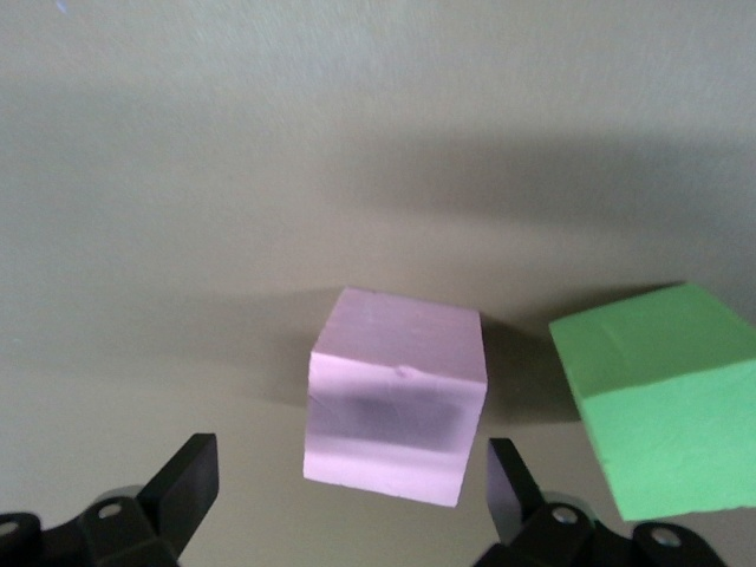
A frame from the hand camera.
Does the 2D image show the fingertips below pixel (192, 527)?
No.
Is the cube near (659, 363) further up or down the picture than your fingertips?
In the picture, the cube near (659, 363) appears further up.
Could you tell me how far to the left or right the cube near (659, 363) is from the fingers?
Maybe 4.1 inches to the right.
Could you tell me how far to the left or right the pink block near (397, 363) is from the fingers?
Maybe 0.6 inches to the right.
